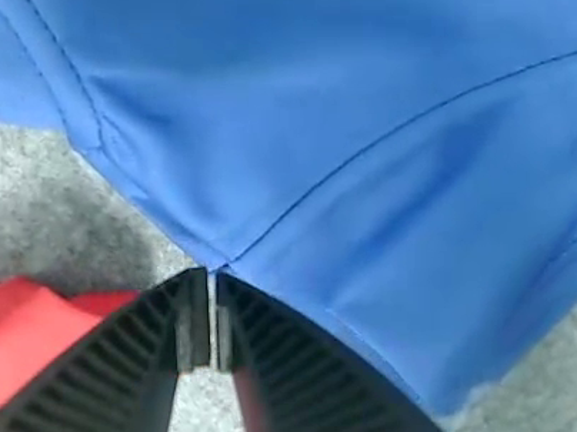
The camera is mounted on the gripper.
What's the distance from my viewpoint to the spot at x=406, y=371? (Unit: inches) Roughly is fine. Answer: 8 in
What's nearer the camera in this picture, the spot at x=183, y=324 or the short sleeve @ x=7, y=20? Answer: the spot at x=183, y=324
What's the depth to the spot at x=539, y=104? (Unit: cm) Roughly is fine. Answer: 18 cm
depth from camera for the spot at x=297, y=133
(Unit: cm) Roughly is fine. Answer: 17 cm
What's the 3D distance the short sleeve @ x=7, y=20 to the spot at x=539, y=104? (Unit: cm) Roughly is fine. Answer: 14 cm
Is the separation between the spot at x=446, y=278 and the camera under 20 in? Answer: yes
